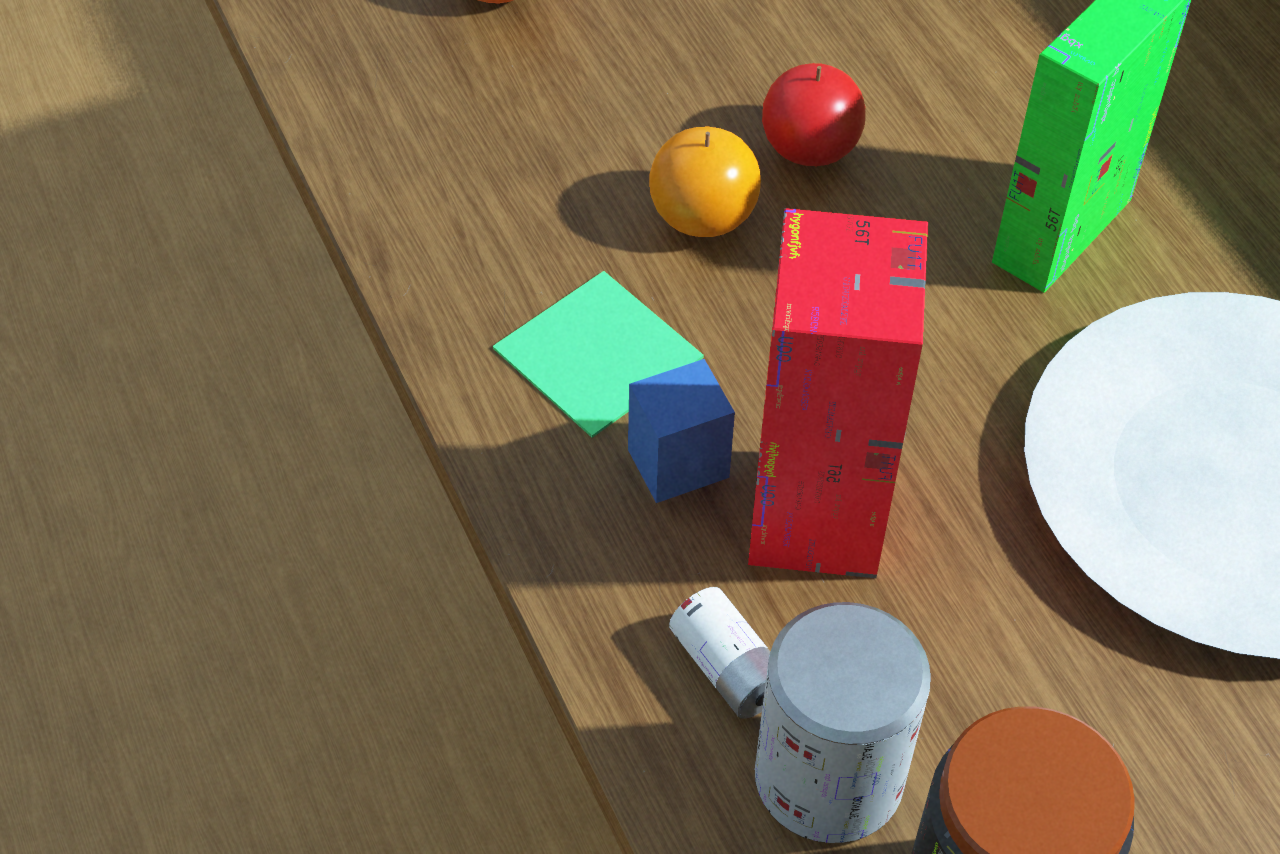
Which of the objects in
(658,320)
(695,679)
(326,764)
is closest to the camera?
(695,679)

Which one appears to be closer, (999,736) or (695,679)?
(999,736)

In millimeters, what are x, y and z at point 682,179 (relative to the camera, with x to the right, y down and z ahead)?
(25, -144, 1187)

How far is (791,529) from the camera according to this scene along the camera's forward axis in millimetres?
1059

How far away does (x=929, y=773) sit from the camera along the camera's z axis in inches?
40.13

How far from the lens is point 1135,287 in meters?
1.21

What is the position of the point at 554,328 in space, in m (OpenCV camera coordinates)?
(-0.049, -0.057, 1.184)

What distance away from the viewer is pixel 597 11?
53.11 inches

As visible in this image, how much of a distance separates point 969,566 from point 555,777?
2.199ft

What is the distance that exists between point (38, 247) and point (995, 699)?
1.28 metres

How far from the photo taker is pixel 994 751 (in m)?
0.88

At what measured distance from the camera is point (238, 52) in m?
1.33

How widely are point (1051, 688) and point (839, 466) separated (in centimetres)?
16.5

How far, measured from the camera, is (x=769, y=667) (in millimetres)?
932

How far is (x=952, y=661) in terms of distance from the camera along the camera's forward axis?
41.65 inches

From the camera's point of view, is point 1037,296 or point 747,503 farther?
point 1037,296

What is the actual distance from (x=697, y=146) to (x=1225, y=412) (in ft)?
1.10
